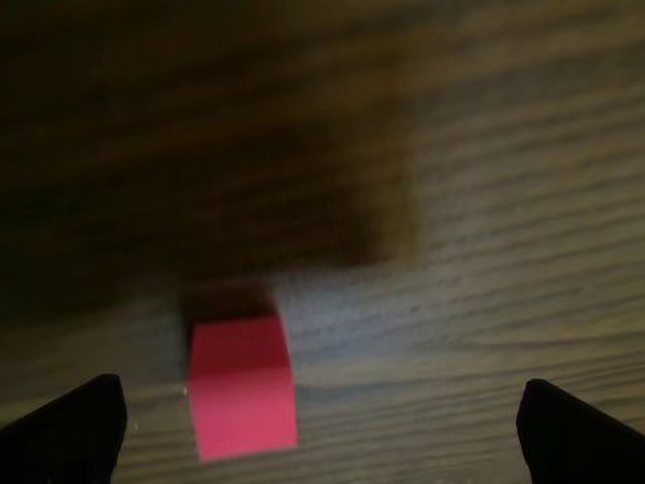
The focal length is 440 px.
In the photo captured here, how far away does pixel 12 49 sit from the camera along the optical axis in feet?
0.308

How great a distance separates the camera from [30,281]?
11.3 centimetres

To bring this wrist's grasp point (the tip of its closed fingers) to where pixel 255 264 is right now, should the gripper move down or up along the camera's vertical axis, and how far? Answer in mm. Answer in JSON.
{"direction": "up", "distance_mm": 30}

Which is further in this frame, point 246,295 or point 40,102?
point 246,295

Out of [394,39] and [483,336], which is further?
[483,336]

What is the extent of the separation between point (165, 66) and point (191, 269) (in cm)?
5.2

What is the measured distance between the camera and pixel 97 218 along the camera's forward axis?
11.0 centimetres

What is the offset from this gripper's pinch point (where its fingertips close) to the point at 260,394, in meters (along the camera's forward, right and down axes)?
(0.008, -0.014, 0.001)

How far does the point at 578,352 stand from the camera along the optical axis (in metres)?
0.159

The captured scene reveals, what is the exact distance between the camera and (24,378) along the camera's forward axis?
0.122 m

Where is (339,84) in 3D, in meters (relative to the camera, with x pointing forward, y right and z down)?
(0.108, 0.004, -0.039)

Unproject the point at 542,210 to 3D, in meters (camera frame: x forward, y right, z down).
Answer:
(0.134, 0.067, -0.010)

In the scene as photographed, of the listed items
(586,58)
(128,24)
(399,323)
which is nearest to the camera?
(128,24)

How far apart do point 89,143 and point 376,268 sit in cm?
8.3

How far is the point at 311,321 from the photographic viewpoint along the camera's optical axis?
134mm

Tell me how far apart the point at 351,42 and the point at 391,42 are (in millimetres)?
10

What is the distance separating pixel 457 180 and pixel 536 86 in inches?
1.25

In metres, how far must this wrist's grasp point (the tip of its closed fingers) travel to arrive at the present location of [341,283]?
0.042

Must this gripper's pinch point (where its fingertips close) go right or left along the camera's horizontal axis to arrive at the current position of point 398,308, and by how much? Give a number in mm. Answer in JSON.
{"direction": "right", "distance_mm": 26}

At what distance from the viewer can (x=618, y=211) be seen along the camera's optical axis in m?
0.139

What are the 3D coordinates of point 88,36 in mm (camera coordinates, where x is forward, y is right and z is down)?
(95, -52, -46)

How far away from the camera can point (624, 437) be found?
69mm

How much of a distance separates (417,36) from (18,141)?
0.099 m

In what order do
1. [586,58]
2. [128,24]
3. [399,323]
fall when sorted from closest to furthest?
1. [128,24]
2. [586,58]
3. [399,323]

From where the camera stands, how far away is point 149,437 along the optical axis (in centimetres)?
13.7

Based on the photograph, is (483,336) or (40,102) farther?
(483,336)

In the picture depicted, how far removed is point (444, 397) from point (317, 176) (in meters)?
0.093
